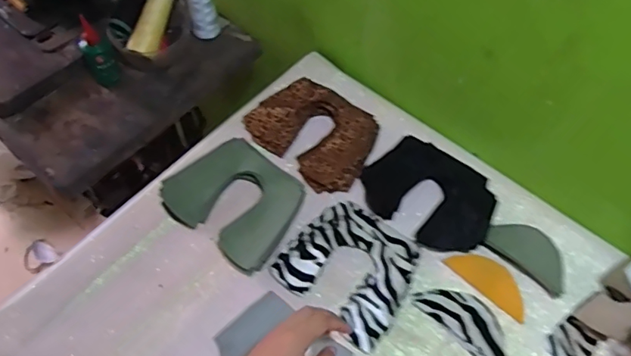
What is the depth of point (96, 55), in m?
0.746
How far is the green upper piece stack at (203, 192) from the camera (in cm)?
65.8
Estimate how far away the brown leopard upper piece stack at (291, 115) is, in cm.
72.8
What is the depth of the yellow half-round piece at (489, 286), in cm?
63.7
